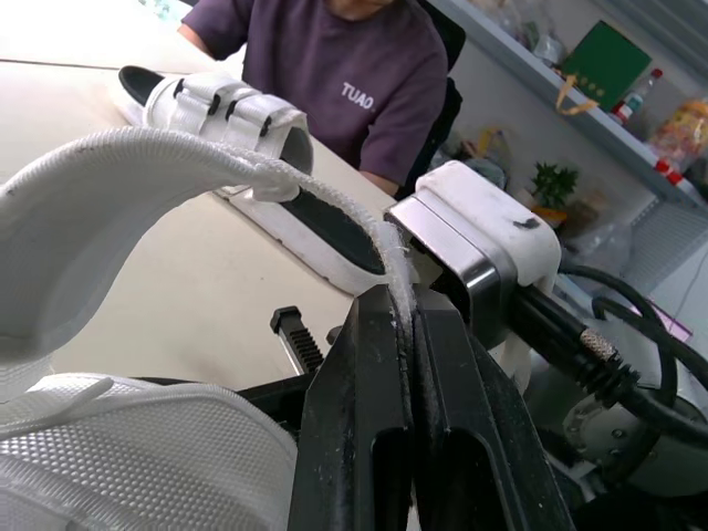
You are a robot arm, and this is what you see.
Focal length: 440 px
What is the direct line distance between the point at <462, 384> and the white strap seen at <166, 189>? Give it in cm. Approx. 6.3 centimeters
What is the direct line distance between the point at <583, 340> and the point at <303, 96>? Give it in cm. Approx. 81.0 centimeters
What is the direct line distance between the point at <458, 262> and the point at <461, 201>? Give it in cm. Approx. 2.3 centimeters
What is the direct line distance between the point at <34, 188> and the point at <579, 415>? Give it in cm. Approx. 21.3 centimeters
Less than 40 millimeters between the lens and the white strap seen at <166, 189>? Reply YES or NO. NO
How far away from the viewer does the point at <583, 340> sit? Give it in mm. Approx. 112 millimeters
